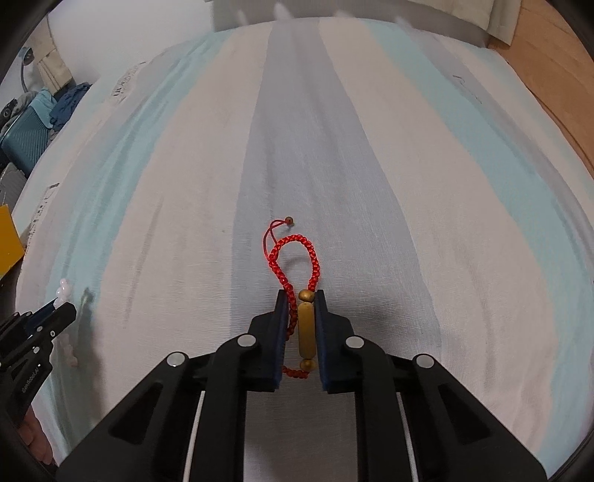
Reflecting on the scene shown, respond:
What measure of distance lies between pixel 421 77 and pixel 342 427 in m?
0.564

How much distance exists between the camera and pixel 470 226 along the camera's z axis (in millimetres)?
171

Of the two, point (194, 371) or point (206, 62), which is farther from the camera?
point (206, 62)

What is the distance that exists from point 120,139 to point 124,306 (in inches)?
13.00

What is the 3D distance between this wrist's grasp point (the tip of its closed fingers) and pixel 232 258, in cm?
6.9

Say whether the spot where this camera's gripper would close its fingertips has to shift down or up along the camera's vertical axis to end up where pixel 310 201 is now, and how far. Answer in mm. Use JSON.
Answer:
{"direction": "up", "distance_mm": 71}

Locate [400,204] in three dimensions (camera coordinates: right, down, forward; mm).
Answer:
(84, -33, 185)

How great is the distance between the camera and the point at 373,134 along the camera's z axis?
0.774 ft

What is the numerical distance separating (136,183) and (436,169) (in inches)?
13.74

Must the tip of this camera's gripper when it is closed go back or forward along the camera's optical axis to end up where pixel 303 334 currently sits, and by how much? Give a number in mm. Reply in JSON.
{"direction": "back", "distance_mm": 26}

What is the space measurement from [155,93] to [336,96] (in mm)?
422

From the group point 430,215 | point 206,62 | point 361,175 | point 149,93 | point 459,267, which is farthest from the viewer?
point 206,62

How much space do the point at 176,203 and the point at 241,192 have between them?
7.0 centimetres

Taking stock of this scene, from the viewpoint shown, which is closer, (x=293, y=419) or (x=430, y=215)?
(x=293, y=419)

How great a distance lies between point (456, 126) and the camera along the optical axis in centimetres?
25.4

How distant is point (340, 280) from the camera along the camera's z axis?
6.01 inches

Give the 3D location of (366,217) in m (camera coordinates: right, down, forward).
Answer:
(0.051, -0.020, 0.179)

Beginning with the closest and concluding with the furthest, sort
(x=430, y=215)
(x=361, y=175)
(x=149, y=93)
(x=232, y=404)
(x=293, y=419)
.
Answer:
(x=232, y=404), (x=293, y=419), (x=430, y=215), (x=361, y=175), (x=149, y=93)

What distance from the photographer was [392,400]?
0.046m

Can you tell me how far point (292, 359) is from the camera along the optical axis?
0.441ft

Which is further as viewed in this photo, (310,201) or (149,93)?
(149,93)

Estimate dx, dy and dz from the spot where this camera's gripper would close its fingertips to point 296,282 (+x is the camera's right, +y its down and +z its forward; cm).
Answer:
(-0.6, -0.9, 2.5)

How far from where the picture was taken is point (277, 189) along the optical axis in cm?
19.7

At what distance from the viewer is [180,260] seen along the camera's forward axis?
0.167m

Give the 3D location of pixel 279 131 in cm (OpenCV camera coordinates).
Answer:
(-2.8, -12.8, 24.2)

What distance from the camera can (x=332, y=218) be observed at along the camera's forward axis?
0.179 m

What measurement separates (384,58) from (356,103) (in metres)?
0.277
